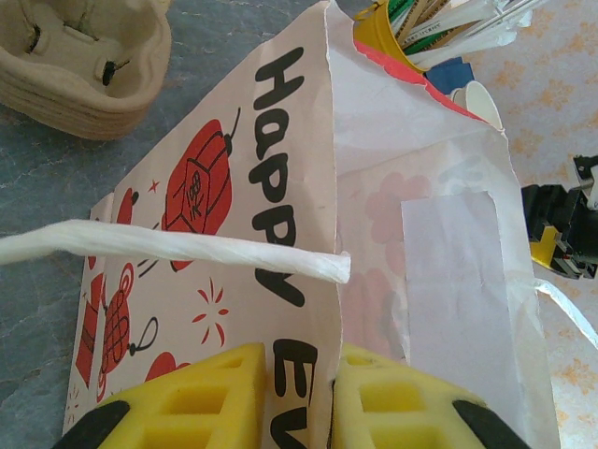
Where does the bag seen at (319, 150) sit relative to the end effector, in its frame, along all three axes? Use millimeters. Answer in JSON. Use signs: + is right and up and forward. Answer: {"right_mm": 4, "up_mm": 50, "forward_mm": 17}
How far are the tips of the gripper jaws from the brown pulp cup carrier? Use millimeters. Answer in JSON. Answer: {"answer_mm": 272}
